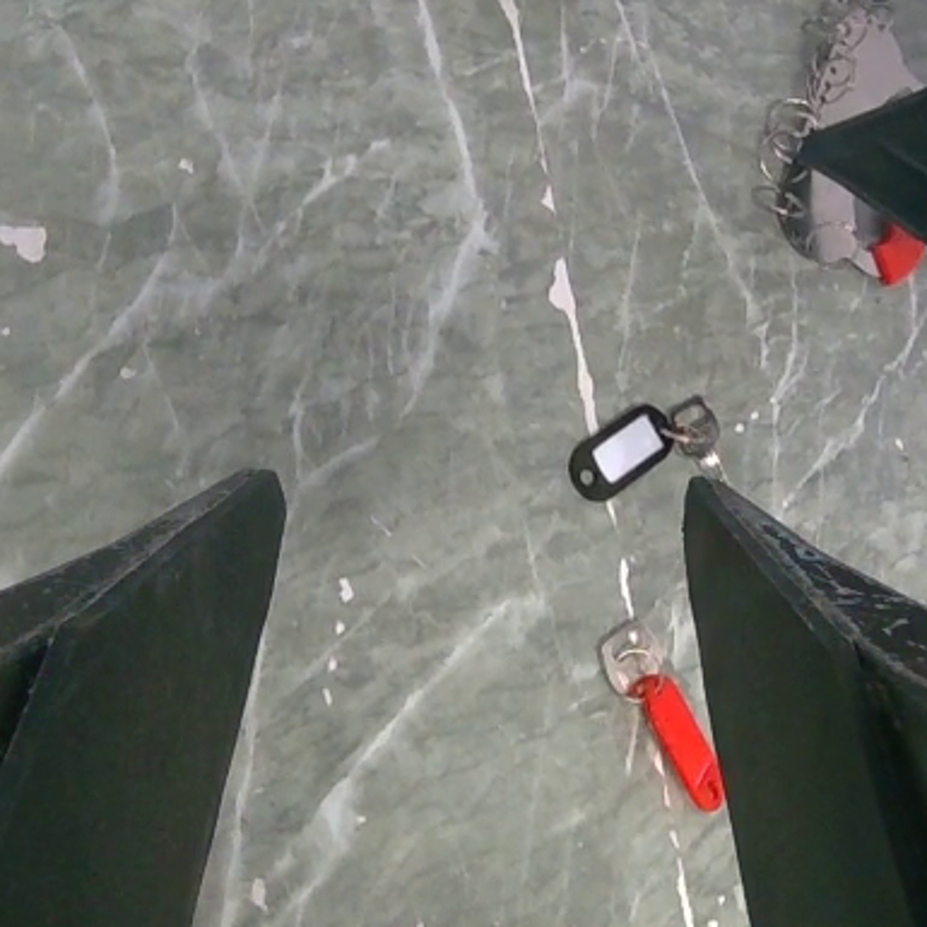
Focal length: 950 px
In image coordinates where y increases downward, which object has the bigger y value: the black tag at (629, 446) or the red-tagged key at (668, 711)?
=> the red-tagged key
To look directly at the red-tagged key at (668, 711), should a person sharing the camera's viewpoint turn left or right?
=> right
